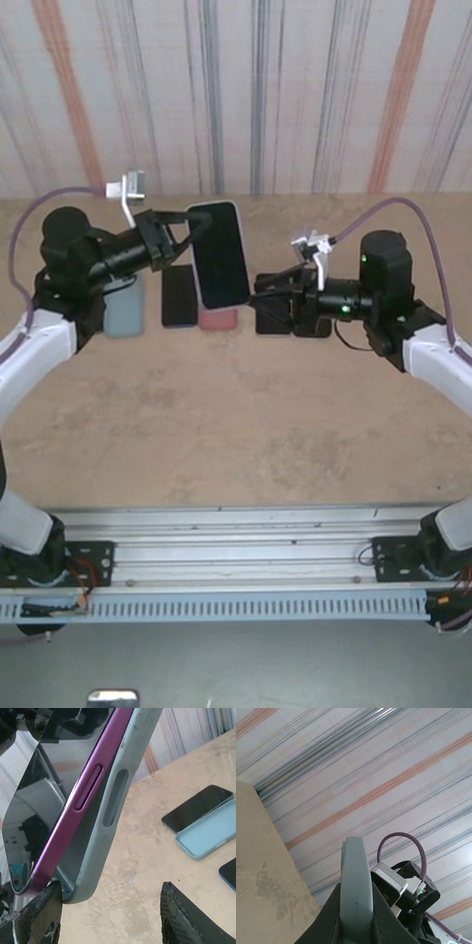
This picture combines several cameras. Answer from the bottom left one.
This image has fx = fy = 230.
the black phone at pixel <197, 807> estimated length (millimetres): 147
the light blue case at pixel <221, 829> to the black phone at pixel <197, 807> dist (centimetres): 8.2
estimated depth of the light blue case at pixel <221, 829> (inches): 16.8
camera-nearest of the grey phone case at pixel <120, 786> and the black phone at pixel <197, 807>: grey phone case
